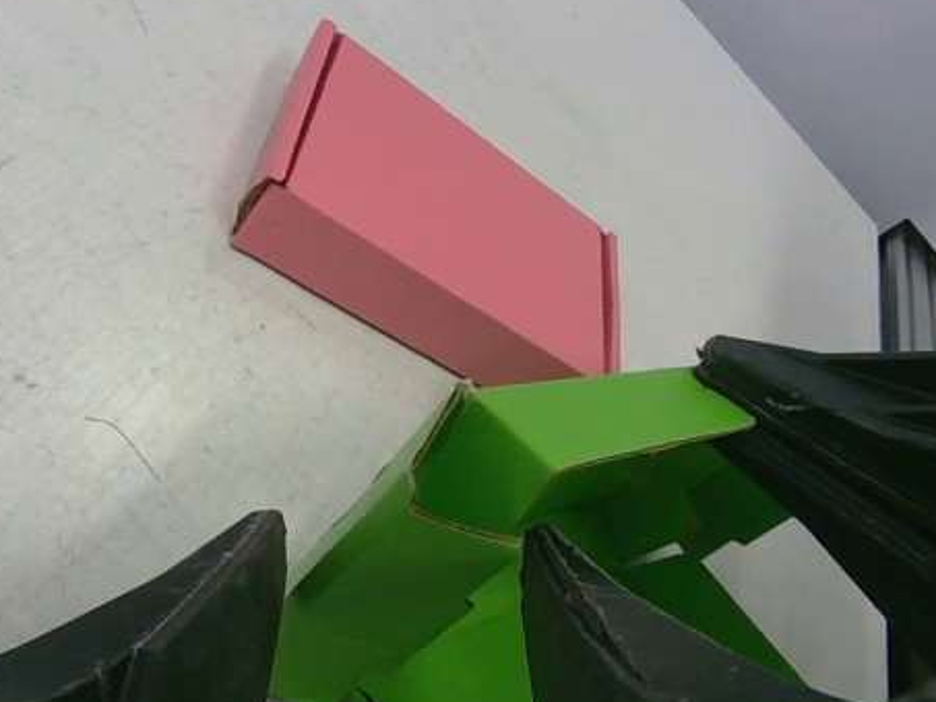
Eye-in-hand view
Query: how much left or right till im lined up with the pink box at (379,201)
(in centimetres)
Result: I'd say 1.1 centimetres to the left.
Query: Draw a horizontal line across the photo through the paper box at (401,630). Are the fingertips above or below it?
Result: The fingertips appear above the paper box at (401,630) in the photo.
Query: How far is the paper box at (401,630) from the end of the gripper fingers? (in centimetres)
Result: It measures 2.0 centimetres.
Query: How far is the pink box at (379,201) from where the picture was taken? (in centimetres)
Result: I'd estimate 23.2 centimetres.
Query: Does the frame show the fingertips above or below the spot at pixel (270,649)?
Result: The fingertips appear above the spot at pixel (270,649) in the frame.
